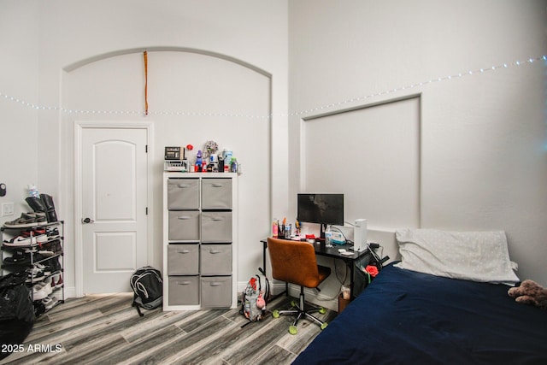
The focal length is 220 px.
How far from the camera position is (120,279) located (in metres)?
2.82

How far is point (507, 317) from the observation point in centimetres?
115

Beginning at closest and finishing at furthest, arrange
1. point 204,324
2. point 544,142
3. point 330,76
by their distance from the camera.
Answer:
point 544,142 → point 204,324 → point 330,76

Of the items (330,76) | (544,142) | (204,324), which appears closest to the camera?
(544,142)

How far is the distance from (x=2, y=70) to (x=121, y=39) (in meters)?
1.23

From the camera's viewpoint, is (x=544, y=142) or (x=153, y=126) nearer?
(x=544, y=142)

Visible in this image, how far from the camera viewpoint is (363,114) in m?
2.40

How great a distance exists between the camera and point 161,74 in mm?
2920

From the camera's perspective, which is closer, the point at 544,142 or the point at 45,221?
the point at 544,142

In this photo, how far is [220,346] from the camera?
189 cm

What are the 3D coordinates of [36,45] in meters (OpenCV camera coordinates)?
(-2.87, -1.66, 2.68)

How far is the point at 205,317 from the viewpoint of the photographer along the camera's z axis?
7.59 ft

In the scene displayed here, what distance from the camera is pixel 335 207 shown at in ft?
7.59

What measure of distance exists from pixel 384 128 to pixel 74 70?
12.7 feet

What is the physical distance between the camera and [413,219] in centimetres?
211

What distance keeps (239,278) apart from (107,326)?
4.66 ft

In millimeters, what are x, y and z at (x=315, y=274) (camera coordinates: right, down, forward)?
(386, 842, 2018)

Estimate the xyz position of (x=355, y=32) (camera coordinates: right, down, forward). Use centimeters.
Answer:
(91, -165, 244)

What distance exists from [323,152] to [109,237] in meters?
2.90

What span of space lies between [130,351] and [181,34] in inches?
137

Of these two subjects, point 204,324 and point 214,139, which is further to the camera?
point 214,139

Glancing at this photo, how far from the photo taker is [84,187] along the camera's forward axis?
2791 mm

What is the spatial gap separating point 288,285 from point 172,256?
145cm
